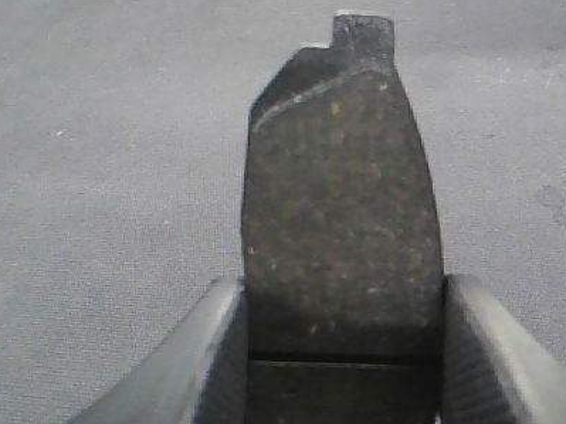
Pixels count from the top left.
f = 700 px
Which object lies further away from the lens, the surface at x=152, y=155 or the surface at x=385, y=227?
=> The surface at x=152, y=155.
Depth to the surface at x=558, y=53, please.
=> 60.2 cm.
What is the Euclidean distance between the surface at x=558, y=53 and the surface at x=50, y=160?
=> 44.9 cm.
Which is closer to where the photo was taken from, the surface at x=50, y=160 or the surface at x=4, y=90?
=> The surface at x=50, y=160.
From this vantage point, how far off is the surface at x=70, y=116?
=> 64.8 cm.
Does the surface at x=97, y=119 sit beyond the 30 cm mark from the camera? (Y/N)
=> Y.
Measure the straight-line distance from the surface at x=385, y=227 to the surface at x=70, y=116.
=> 57.3 cm.
